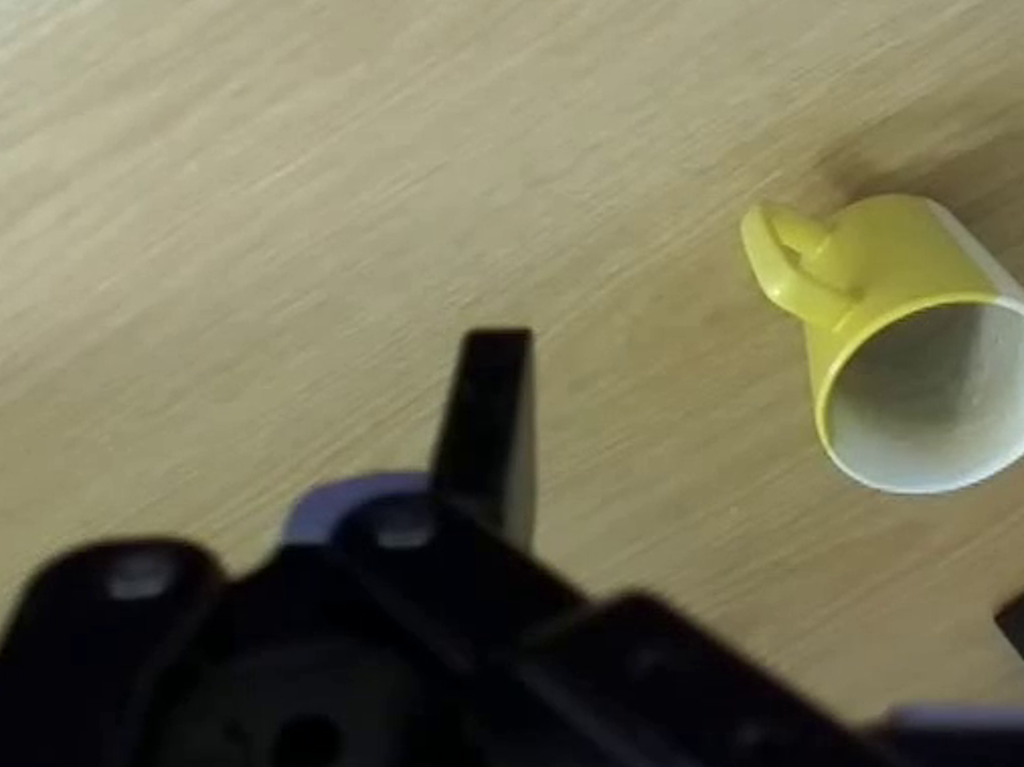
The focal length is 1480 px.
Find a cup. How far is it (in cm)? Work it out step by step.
Position in the image: (897, 264)
Edge pixels: (865, 199), (979, 483)
Apparent size = √((979 - 865)² + (483 - 199)²) = 306 px
Physical size ≈ 12.2 cm
Distance = focal length × physical size / apparent size = 1480 × 12.2 / 306 = 59.0 cm
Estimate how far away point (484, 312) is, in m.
0.646
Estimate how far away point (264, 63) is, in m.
0.570
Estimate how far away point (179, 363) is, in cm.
63.8
